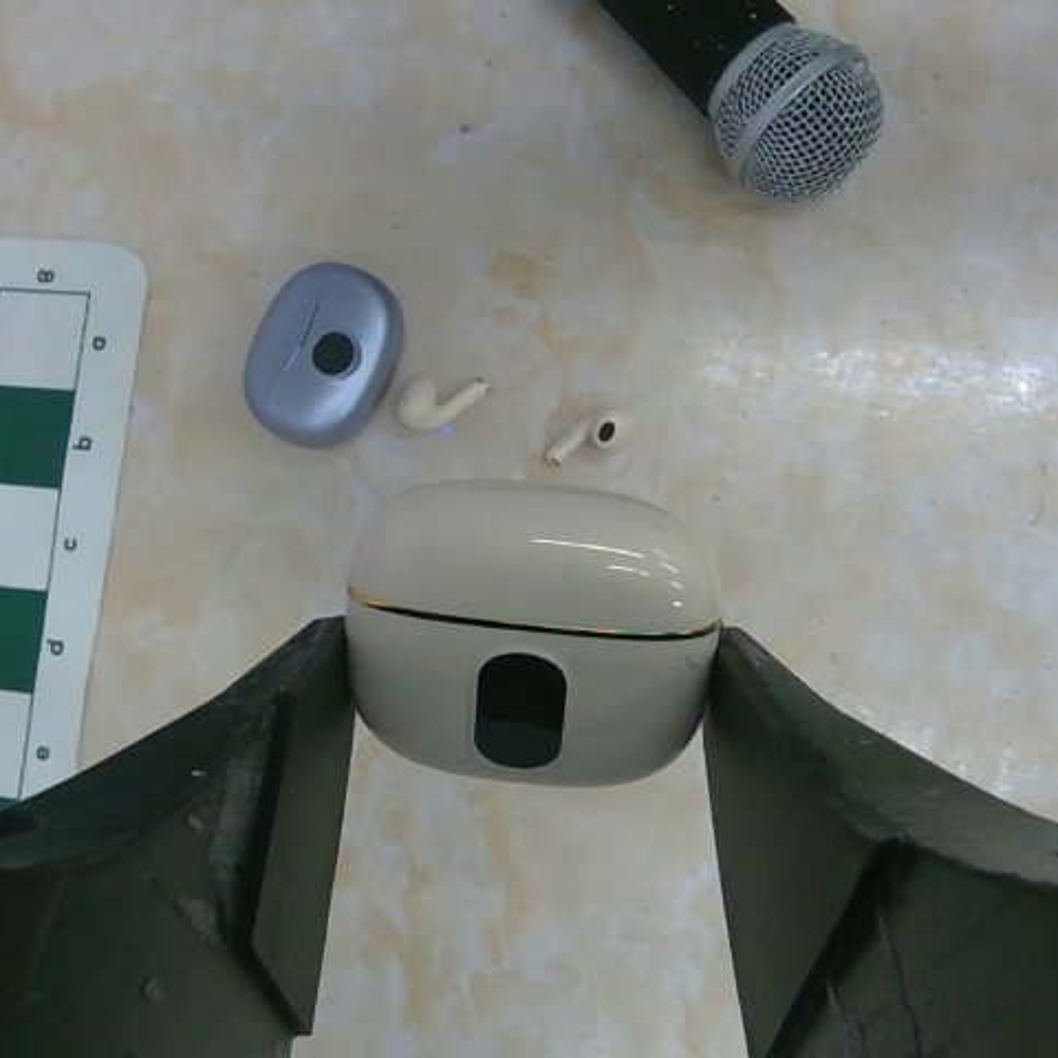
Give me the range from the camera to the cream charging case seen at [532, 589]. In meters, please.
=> Roughly 0.124 m
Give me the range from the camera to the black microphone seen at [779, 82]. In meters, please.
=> Roughly 0.284 m
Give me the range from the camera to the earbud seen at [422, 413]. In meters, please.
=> Roughly 0.327 m
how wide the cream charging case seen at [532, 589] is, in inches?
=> Roughly 2.0 in
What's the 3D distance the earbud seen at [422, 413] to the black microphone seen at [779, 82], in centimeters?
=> Roughly 15.2 cm
